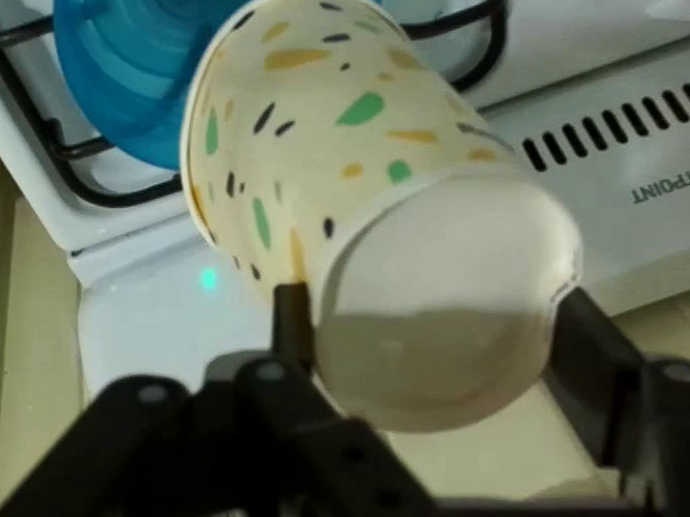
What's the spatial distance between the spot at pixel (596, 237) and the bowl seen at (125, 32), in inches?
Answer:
9.3 inches
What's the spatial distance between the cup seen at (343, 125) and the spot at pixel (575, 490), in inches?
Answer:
9.8 inches
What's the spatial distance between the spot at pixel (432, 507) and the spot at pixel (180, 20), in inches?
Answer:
10.1 inches
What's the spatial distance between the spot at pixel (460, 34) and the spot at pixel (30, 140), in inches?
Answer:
8.4 inches
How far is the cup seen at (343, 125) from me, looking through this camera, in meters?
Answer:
0.164 meters
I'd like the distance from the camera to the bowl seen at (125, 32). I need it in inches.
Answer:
11.5 inches
